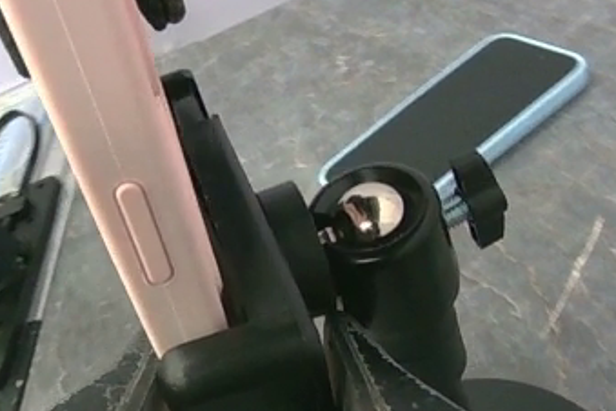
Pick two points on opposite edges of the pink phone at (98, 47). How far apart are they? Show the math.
Physical size ~ 1.3 cm
Endpoints: (31, 75), (144, 29)
Size in the image = sqrt((144 - 31)**2 + (75 - 29)**2) = 122 px
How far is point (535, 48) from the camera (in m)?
0.411
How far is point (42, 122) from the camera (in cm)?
66.2
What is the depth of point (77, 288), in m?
0.472
